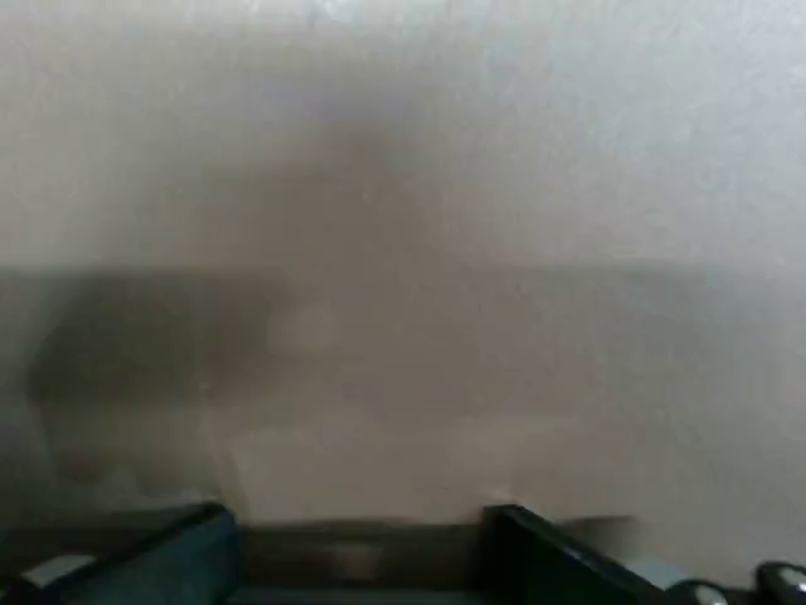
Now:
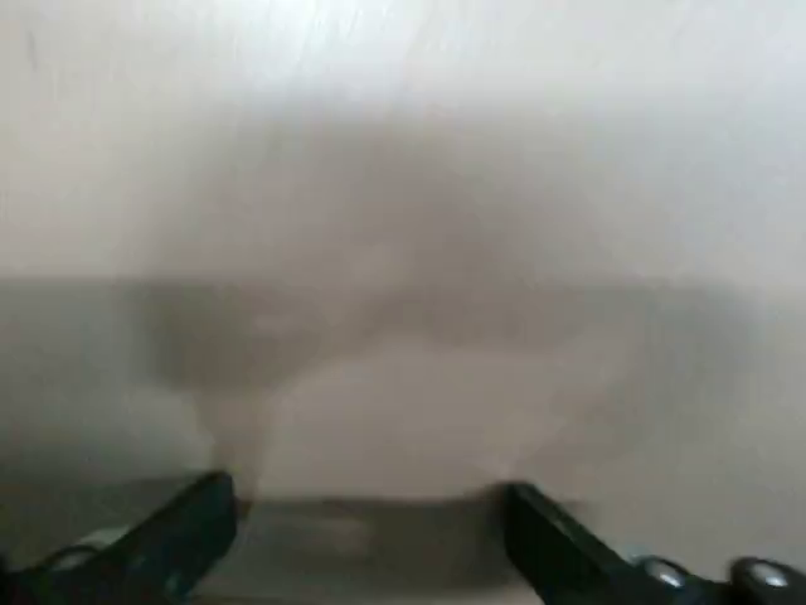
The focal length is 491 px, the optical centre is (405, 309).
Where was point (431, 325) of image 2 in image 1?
[479, 284]
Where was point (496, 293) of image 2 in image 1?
[553, 244]
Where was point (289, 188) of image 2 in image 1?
[316, 126]
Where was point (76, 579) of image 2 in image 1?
on the gripper
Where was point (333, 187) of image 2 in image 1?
[368, 124]
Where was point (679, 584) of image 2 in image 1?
on the gripper
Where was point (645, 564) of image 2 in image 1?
on the gripper
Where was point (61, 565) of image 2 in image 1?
on the gripper
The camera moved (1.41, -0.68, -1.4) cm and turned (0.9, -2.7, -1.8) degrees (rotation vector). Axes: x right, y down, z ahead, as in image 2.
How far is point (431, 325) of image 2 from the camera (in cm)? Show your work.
In image 1: (479, 284)
Lens distortion: small
Without the rotation = (479, 284) rotated by (-0.9, 2.7, 1.8) degrees = (503, 294)
Shift in x = 503 - 431 = 72 px
Pixels from centre = 503 - 405 = 98 px
Depth = (focal length · move right - pixels from centre · move ahead) / shift = (491 · 1.41 - 98 · (-1.4)) / 72 = (692.31 - (-137.2)) / 72 = 829.51 / 72 = 11.5 cm
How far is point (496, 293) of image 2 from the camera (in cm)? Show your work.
In image 1: (553, 244)
Lens distortion: small
Without the rotation = (553, 244) rotated by (-0.9, 2.7, 1.8) degrees = (580, 256)
Shift in x = 580 - 496 = 84 px
Pixels from centre = 580 - 405 = 175 px
Depth = (focal length · move right - pixels from centre · move ahead) / shift = (491 · 1.41 - 175 · (-1.4)) / 84 = (692.31 - (-245)) / 84 = 937.31 / 84 = 11.2 cm
